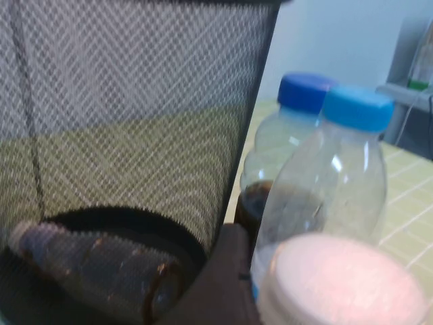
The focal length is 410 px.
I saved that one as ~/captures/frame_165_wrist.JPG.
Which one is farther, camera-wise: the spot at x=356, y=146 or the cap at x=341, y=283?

the spot at x=356, y=146

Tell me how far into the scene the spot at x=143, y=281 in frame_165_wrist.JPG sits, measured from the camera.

291 mm

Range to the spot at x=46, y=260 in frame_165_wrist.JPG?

355 mm

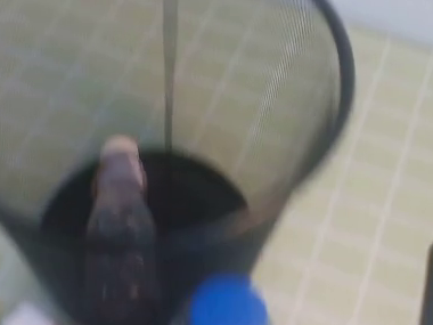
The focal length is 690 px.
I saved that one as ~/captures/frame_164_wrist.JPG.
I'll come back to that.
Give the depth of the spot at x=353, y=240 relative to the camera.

601 mm

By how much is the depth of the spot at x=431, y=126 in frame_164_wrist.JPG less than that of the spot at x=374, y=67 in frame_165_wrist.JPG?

412 mm

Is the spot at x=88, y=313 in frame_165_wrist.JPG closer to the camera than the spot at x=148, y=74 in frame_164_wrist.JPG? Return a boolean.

true

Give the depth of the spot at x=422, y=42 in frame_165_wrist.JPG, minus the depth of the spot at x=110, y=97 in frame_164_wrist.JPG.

409 mm

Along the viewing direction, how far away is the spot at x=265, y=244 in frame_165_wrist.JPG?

242 mm

